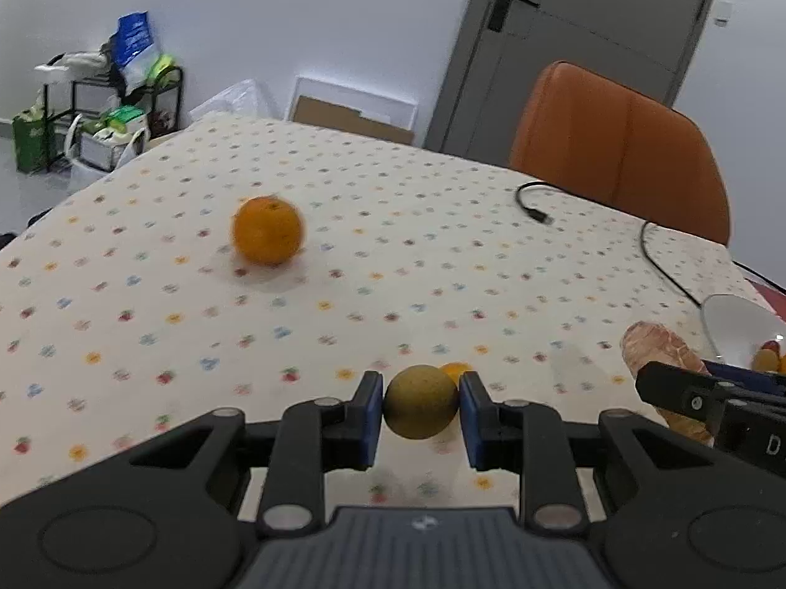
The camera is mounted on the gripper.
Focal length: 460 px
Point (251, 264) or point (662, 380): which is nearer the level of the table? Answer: It's point (251, 264).
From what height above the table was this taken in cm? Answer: The camera is at 15.5 centimetres.
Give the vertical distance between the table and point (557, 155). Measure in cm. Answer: Its height is 2.7 centimetres.
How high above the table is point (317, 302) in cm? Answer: It's 0.0 centimetres up.
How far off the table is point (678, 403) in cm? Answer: It's 5.7 centimetres up.
